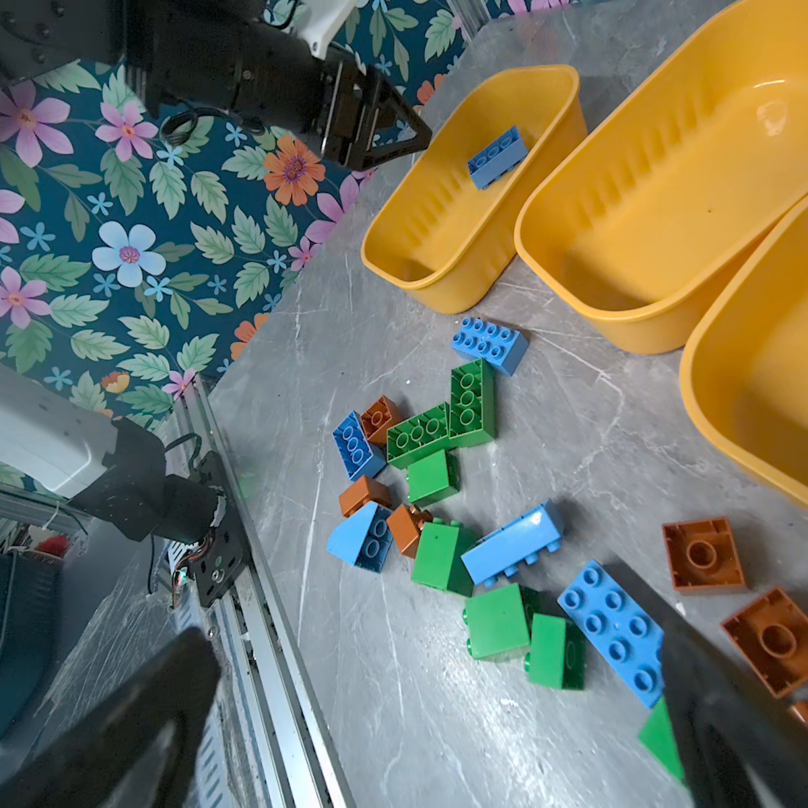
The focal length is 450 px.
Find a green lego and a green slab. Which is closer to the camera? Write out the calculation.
Green lego: pixel (553, 663), depth ≈ 23.9 cm
Green slab: pixel (499, 613), depth ≈ 26.7 cm
Comparison: 23.9 < 26.7
Closer: green lego
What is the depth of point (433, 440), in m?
0.381
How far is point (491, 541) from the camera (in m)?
0.287
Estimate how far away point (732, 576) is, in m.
0.229
